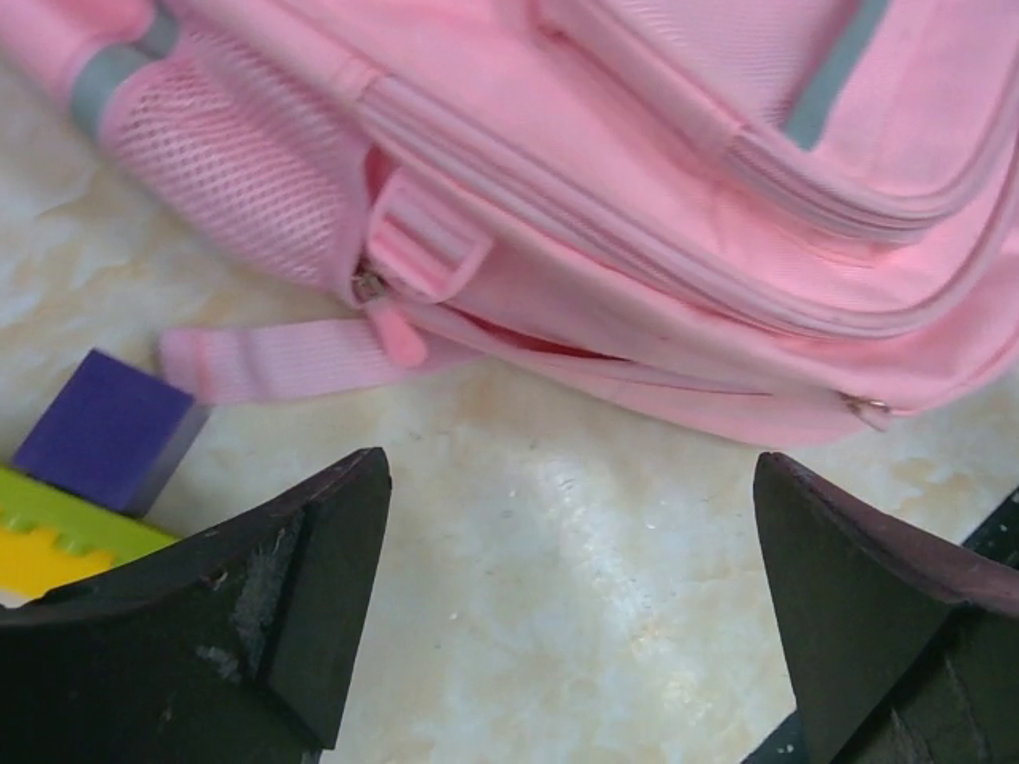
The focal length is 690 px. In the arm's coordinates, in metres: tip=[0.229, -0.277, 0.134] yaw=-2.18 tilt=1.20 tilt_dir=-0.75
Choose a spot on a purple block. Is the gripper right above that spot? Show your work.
Purple block: at (112, 432)
Where the gripper would land: (458, 525)
Gap right in the picture ≈ -0.109 m
Gap up in the picture ≈ 0.019 m
Picture right, in the arm's axes = (cos(yaw), sin(yaw)) = (cos(-2.18), sin(-2.18)) = (-0.572, -0.820)
Picture up, in the arm's axes = (-sin(yaw), cos(yaw)) = (0.820, -0.572)
Move = gap right × picture right + gap up × picture up = -0.109 × (-0.572, -0.820) + 0.019 × (0.820, -0.572) = (0.078, 0.079) m
Goal = tip + move = (0.229, -0.277) + (0.078, 0.079) = (0.307, -0.198) m
Distance to move = √(0.078² + 0.079²) = 0.111 m
Lined up (within 0.02 m)? 0.111 ≥ 0.02, so no
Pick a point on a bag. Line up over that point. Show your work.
Bag: at (679, 190)
Where the gripper would land: (458, 525)
Gap right in the picture ≈ 0.036 m
Gap up in the picture ≈ 0.083 m
Picture right, in the arm's axes = (cos(yaw), sin(yaw)) = (cos(-2.18), sin(-2.18)) = (-0.572, -0.820)
Picture up, in the arm's axes = (-sin(yaw), cos(yaw)) = (0.820, -0.572)
Move = gap right × picture right + gap up × picture up = 0.036 × (-0.572, -0.820) + 0.083 × (0.820, -0.572) = (0.047, -0.077) m
Goal = tip + move = (0.229, -0.277) + (0.047, -0.077) = (0.276, -0.354) m
Distance to move = √(0.047² + (-0.077)²) = 0.090 m
Lined up before moving (within 0.02 m)? 0.090 ≥ 0.02, so no
